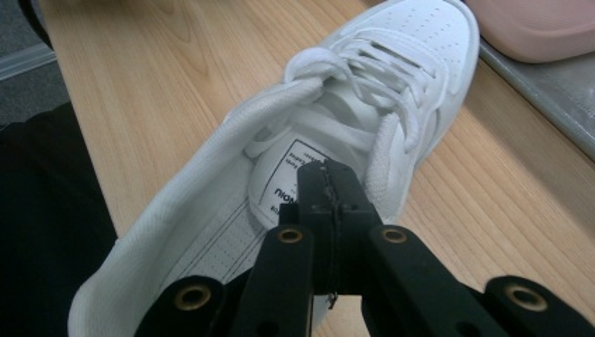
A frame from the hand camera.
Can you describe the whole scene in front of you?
A lace-up shoe lies on a light wood-grain surface, with a dark gripper reaching over it from the bottom of the view. A pinkish object and a grey surface are partly visible at the upper right. On the left, past the edge of the wood, there is a dark area and a bit of grey floor.

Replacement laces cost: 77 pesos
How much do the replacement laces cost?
The replacement laces cost 77 pesos.

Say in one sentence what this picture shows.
The picture shows a gripper positioned over a lace-up shoe on a wooden surface.

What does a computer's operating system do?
It manages the computer's hardware and lets other programs run on it.

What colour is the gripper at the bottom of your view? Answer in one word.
Black

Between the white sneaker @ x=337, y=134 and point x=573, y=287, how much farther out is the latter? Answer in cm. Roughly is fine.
3 cm.

